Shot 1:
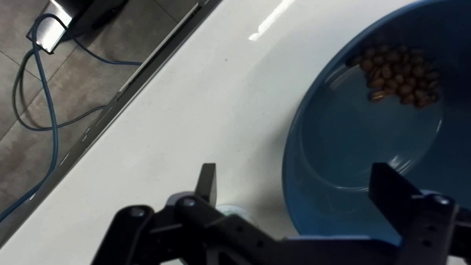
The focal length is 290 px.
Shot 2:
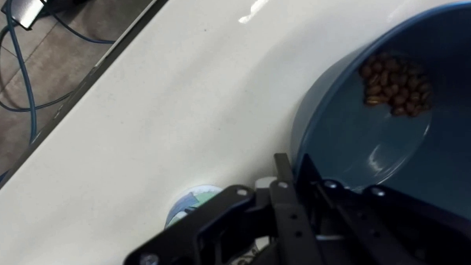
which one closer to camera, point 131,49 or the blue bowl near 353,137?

Point 131,49.

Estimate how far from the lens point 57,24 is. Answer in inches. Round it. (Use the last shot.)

37 inches.

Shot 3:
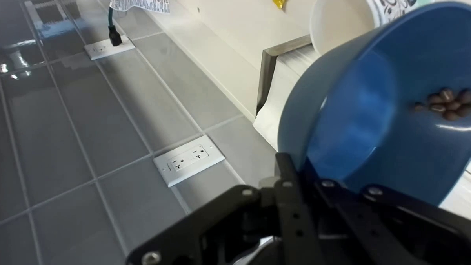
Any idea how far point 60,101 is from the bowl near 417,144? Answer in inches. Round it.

28 inches.

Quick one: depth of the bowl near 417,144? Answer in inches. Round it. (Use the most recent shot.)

9 inches.

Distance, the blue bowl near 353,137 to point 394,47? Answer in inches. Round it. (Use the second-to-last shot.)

3 inches.

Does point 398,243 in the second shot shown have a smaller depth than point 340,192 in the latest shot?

Yes.

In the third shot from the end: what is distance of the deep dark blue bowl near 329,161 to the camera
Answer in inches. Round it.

10 inches.

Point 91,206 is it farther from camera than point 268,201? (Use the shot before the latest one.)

Yes.

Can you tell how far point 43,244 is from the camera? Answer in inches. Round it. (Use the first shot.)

9 inches.

